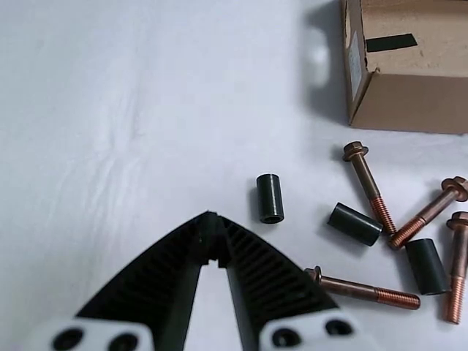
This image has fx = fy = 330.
Q1. What would a ruler say the lone upright sleeve is, lengthwise?
a. 3.8 cm
b. 6.4 cm
A1. a

Q2. Before I do anything, I need to know how wide the lone upright sleeve is. I need it in centimetres.
A2. 1.8 cm

Q3. what is distance of the bolts to the camera
a. 11.8 cm
b. 25.1 cm
A3. b

